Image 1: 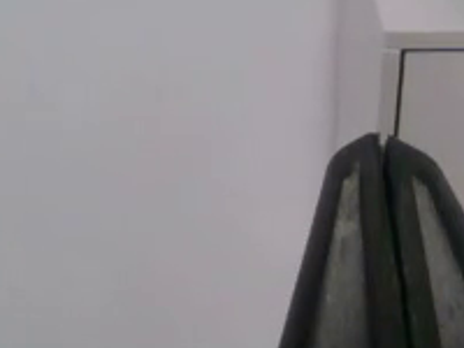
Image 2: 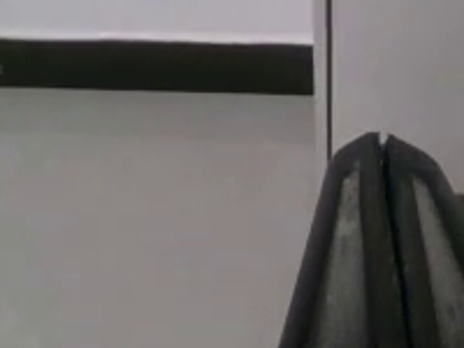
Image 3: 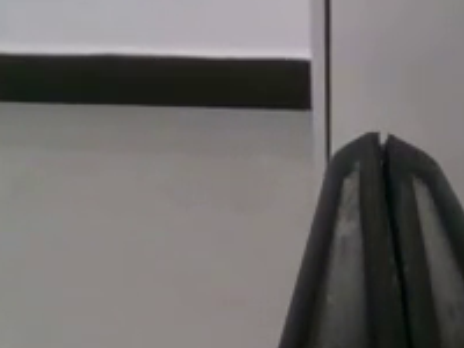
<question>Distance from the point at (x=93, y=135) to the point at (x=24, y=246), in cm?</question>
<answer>About 12.5 cm, straight-line.</answer>
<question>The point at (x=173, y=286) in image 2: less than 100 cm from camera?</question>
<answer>Yes.</answer>
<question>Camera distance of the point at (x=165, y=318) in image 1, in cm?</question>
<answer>Close to 74.2 cm.</answer>
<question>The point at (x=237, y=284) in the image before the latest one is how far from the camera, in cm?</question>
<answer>62.4 cm or so.</answer>
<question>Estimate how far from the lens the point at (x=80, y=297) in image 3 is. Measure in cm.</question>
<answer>It's about 62.8 cm away.</answer>
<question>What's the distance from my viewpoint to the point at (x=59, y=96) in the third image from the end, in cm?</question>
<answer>Looks like 60.0 cm.</answer>
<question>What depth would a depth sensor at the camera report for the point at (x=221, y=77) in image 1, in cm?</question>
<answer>The point at (x=221, y=77) in image 1 sits about 58.2 cm away.</answer>
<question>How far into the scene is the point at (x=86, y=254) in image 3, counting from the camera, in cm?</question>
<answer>Looks like 65.0 cm.</answer>
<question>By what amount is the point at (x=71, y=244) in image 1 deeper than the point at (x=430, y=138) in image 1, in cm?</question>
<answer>My estimate is 36.0 cm.</answer>
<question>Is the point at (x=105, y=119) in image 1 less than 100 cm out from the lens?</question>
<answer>Yes.</answer>
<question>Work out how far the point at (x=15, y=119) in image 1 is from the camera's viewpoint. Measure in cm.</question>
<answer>Around 61.2 cm.</answer>
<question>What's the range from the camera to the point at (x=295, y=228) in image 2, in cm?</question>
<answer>It's 64.9 cm away.</answer>
